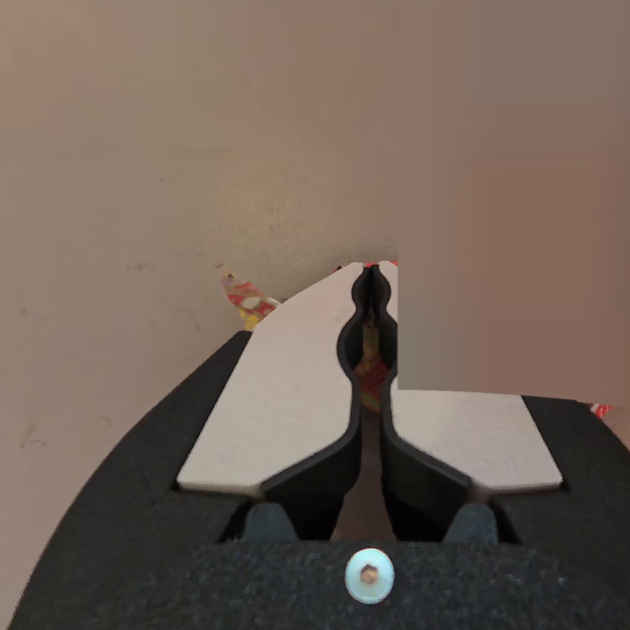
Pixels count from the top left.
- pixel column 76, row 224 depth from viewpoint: 6.7 in
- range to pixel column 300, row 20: 5.9 in
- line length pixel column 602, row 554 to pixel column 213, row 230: 5.8 in
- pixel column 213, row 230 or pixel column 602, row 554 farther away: pixel column 213, row 230
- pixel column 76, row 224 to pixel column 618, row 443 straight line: 7.4 in
